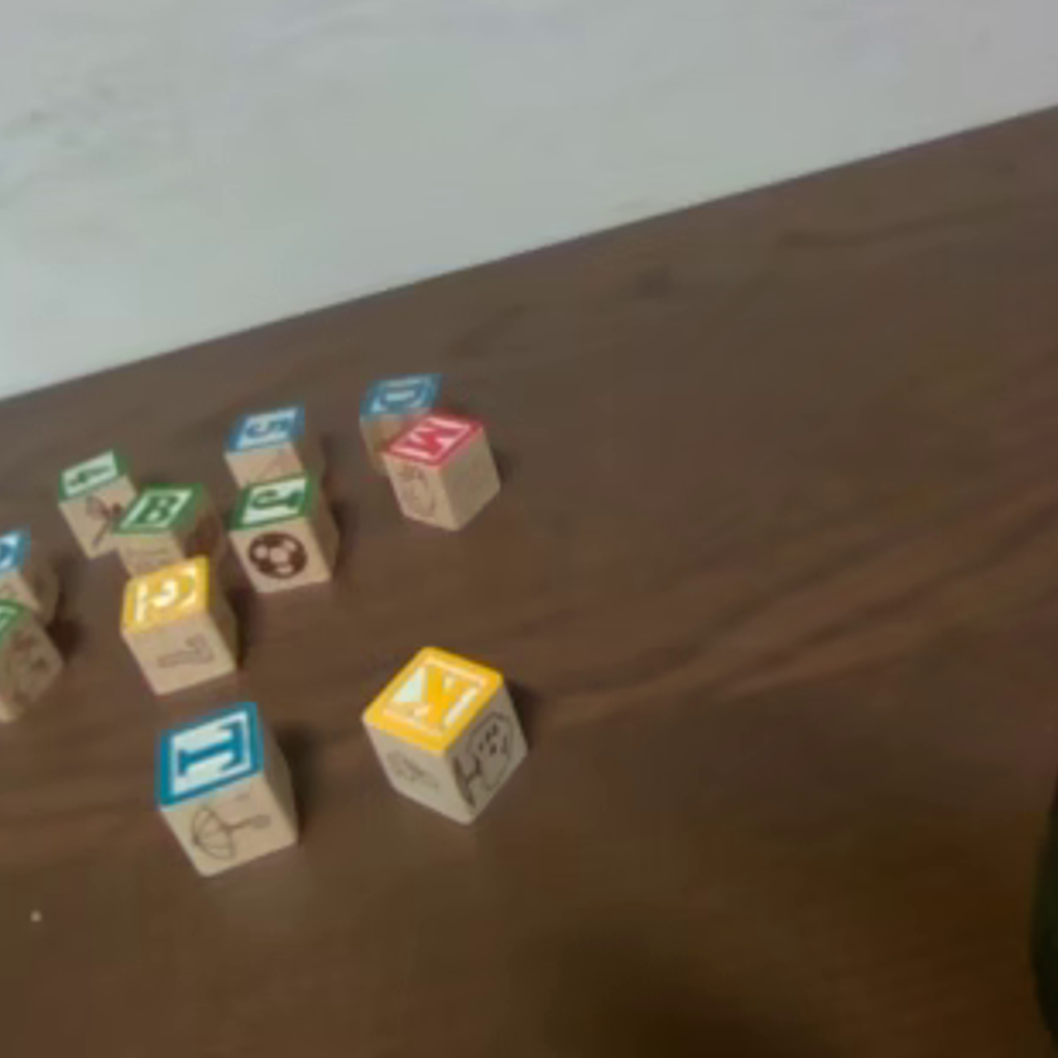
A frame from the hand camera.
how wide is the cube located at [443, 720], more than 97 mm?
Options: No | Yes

No

